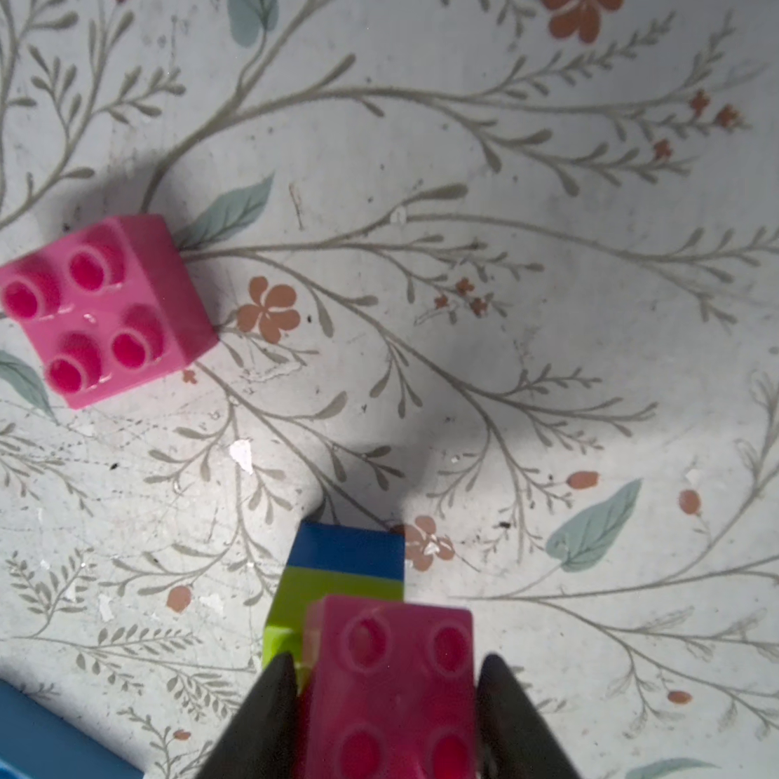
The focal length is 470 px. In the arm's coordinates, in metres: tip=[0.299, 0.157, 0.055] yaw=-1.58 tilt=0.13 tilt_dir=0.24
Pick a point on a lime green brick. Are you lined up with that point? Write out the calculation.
Lime green brick: pixel (307, 584)
Where the gripper would land: (396, 679)
Offset right in the picture ≈ -0.023 m
Offset up in the picture ≈ 0.001 m
Picture right, in the arm's axes = (cos(yaw), sin(yaw)) = (cos(-1.58), sin(-1.58)) = (-0.009, -1.000)
Picture up, in the arm's axes = (-sin(yaw), cos(yaw)) = (1.000, -0.009)
Move = offset right · picture right + offset up · picture up = -0.023 · (-0.009, -1.000) + 0.001 · (1.000, -0.009) = (0.001, 0.023) m
New position = tip + move = (0.299, 0.157) + (0.001, 0.023) = (0.300, 0.180) m
Length of the move = √(0.001² + 0.023²) = 0.023 m
Lined up (within 0.02 m)? 0.023 ≥ 0.02, so no
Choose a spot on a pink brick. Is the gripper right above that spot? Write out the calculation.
Pink brick: pixel (101, 301)
Where the gripper would land: (396, 679)
Offset right in the picture ≈ -0.065 m
Offset up in the picture ≈ 0.066 m
Picture right, in the arm's axes = (cos(yaw), sin(yaw)) = (cos(-1.58), sin(-1.58)) = (-0.009, -1.000)
Picture up, in the arm's axes = (-sin(yaw), cos(yaw)) = (1.000, -0.009)
Move = offset right · picture right + offset up · picture up = -0.065 · (-0.009, -1.000) + 0.066 · (1.000, -0.009) = (0.067, 0.064) m
New position = tip + move = (0.299, 0.157) + (0.067, 0.064) = (0.366, 0.221) m
Length of the move = √(0.067² + 0.064²) = 0.093 m
Lined up (within 0.02 m)? 0.093 ≥ 0.02, so no
